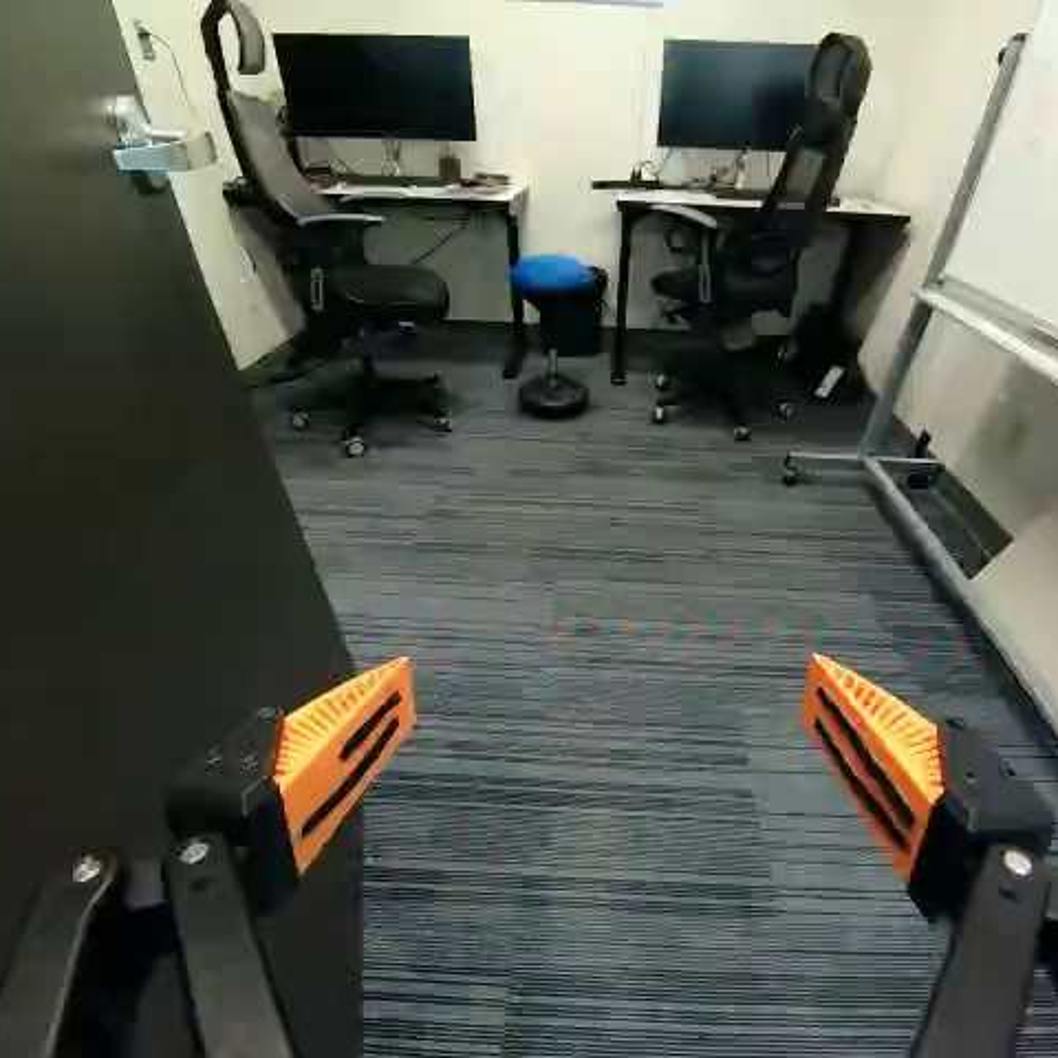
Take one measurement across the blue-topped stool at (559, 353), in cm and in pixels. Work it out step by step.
True span: about 63.3 cm
Opposite edges: (559, 256), (559, 417)
Span in pixels = 417 - 256 = 161 px
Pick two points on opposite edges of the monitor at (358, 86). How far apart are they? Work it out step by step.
True span: about 82.0 cm
Opposite edges: (282, 85), (471, 88)
Span in pixels = sqrt((471 - 282)^2 + (88 - 85)^2) = 189 px
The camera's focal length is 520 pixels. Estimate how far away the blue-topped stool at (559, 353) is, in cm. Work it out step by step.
Depth = focal length * true span / span in pixels = 520 * 63.3 / 161 = 204.4 cm
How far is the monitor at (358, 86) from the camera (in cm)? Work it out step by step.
Depth = focal length * true span / span in pixels = 520 * 82.0 / 189 = 225.6 cm
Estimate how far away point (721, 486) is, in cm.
195.9
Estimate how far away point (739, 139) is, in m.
2.351
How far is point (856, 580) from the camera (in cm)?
157.1
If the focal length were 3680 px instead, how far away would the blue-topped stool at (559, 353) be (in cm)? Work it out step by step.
Depth = focal length * true span / span in pixels = 3680 * 63.3 / 161 = 1446.9 cm
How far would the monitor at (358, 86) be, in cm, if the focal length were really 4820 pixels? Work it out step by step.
Depth = focal length * true span / span in pixels = 4820 * 82.0 / 189 = 2091.2 cm
